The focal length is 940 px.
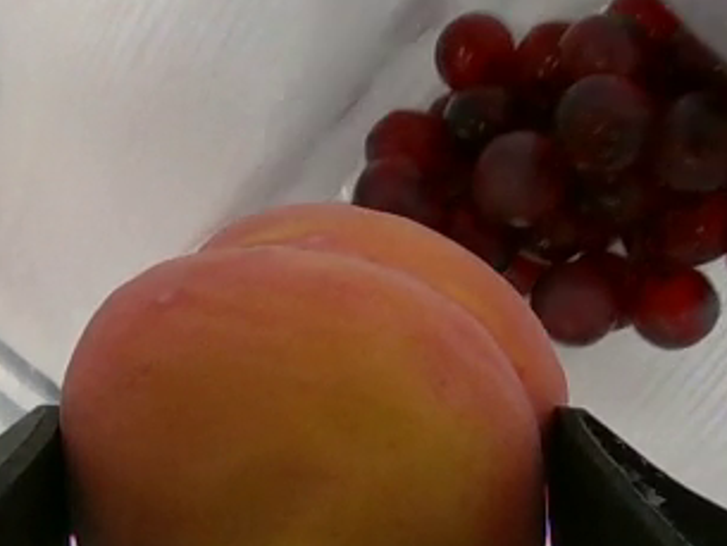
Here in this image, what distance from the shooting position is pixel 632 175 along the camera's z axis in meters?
0.219

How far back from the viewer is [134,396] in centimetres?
11.6

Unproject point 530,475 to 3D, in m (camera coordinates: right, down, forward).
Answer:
(0.022, 0.027, 0.123)

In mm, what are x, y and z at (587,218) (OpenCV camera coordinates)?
(53, -13, 225)

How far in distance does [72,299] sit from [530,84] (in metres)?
0.157

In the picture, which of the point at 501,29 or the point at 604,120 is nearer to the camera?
the point at 604,120

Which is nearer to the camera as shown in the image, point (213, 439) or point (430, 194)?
point (213, 439)

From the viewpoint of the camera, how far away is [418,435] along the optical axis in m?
0.113

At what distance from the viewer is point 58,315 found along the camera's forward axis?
29.8 cm

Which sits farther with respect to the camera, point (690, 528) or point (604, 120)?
point (604, 120)

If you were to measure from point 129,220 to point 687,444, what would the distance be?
175 millimetres

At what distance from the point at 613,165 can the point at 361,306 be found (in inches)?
4.65

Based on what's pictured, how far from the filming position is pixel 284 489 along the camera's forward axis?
0.111 metres

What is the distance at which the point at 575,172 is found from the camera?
0.218 m

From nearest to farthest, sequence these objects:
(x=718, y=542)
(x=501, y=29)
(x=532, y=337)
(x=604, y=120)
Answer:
1. (x=718, y=542)
2. (x=532, y=337)
3. (x=604, y=120)
4. (x=501, y=29)

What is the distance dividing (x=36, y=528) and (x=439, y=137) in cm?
14.8

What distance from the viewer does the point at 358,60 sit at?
10.21 inches

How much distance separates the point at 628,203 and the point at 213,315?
0.135 m

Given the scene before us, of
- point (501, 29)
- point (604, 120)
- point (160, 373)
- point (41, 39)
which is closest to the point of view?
point (160, 373)

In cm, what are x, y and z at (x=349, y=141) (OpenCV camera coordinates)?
(-0.4, -3.7, 26.5)

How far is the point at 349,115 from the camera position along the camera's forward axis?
0.263 m

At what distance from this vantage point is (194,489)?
11.3 cm

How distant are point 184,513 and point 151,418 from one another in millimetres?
12
